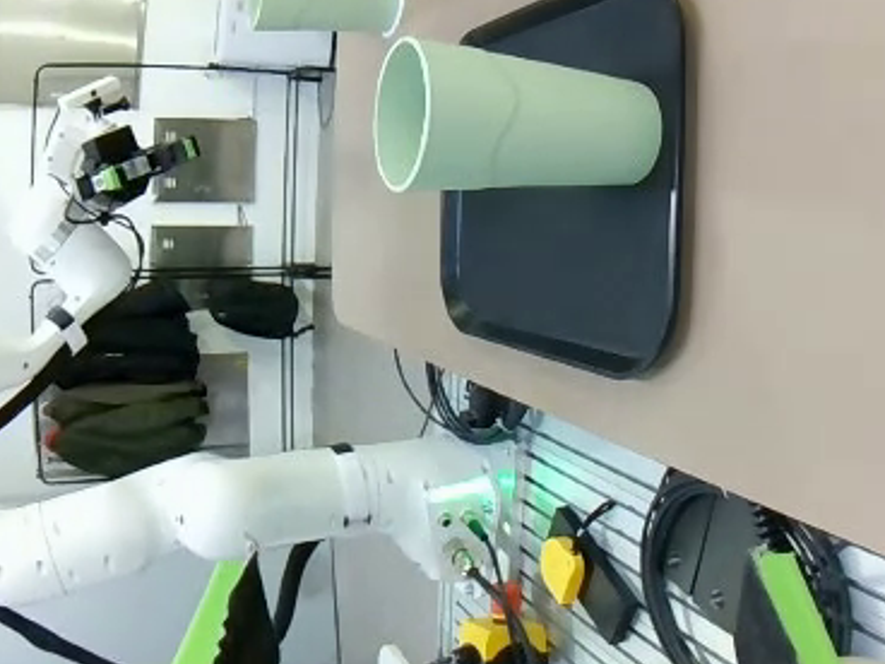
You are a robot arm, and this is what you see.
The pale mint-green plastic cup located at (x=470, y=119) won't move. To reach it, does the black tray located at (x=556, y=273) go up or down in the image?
Up
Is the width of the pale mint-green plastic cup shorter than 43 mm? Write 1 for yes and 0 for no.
0
